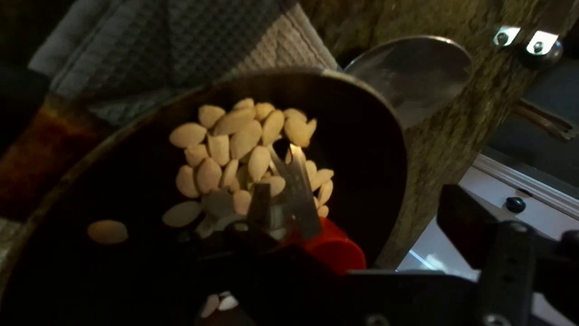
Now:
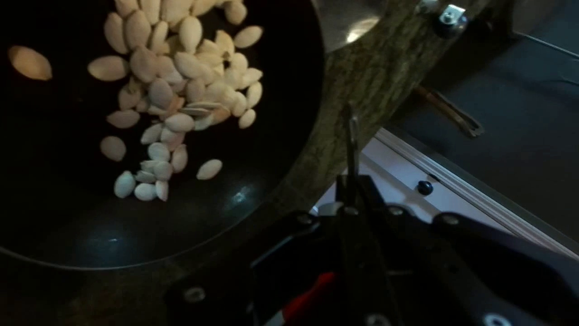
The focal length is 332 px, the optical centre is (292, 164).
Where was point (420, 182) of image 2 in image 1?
[508, 199]
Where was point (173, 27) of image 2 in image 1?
[242, 159]
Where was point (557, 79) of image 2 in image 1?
out of view
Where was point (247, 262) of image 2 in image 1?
on the gripper
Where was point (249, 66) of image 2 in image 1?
[318, 169]
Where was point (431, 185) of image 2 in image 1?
[523, 201]
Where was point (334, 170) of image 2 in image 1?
[418, 226]
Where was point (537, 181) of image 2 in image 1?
out of view
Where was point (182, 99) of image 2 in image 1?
hidden
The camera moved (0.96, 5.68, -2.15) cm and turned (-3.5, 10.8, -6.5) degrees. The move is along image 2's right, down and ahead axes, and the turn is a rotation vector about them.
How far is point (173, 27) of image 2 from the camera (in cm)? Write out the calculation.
In image 1: (242, 159)
Lens distortion: small
With the camera's turn undone = (242, 159) rotated by (3.5, -10.8, 6.5) degrees = (177, 128)
Shift in y = 128 - 27 = 101 px
Pixels from centre = 128 - 164 = -36 px
Depth = (focal length * move down - pixels from centre * move ahead) / shift = (332 * 5.68 - (-36) * (-2.15)) / 101 = (1885.76 - 77.4) / 101 = 1808.36 / 101 = 17.9 cm
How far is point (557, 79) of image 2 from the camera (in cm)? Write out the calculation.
In image 1: out of view, so can't triangulate
Depth: about 188.1 cm
